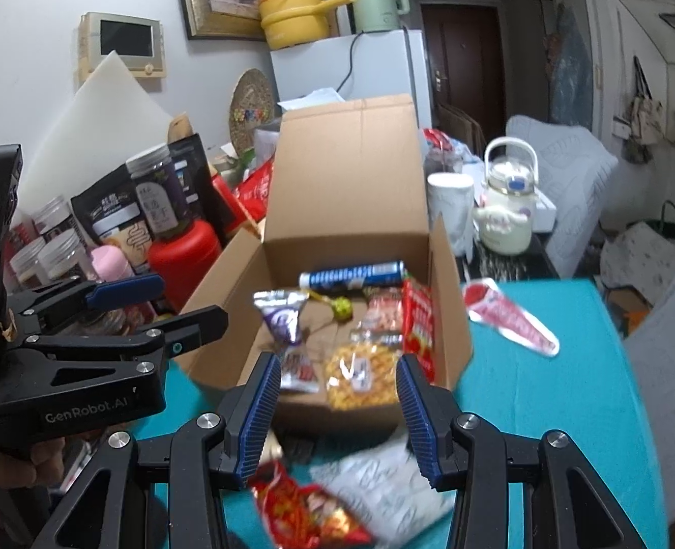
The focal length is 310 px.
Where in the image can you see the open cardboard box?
[345,215]

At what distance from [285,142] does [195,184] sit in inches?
6.36

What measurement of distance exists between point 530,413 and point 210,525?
32.2 centimetres

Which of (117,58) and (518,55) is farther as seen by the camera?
(518,55)

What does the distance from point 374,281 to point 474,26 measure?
3.80 m

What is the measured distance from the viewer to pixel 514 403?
27.2 cm

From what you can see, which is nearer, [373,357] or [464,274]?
[373,357]

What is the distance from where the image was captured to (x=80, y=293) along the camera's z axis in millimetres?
145

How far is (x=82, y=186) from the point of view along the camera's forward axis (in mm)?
379

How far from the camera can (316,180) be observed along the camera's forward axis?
0.44 metres

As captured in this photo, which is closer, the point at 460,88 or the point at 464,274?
the point at 464,274

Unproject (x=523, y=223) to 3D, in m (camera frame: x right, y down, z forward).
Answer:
(0.287, -0.079, 0.419)

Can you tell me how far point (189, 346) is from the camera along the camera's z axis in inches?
5.29

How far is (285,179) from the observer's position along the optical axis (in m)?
0.46

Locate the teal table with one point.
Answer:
(574,388)

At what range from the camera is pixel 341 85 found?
885mm

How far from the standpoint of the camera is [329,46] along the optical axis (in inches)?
31.96

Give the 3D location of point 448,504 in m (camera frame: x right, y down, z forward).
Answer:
(0.087, 0.179, 0.186)

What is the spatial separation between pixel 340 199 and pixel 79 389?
1.283ft
